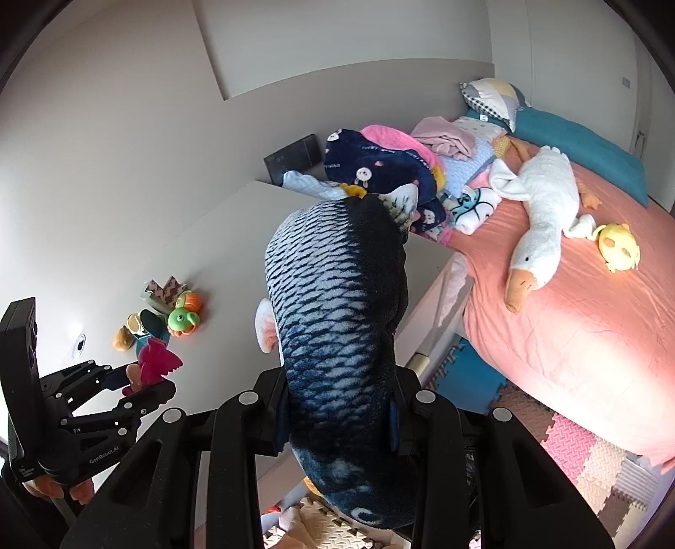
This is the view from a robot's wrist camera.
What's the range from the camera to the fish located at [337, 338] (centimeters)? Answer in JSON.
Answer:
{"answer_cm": 8.8}
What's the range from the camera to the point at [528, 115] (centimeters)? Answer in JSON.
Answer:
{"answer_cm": 103.6}
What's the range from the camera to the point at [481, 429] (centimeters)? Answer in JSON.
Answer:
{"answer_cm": 6.6}
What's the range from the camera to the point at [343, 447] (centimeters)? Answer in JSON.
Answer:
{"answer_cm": 7.5}
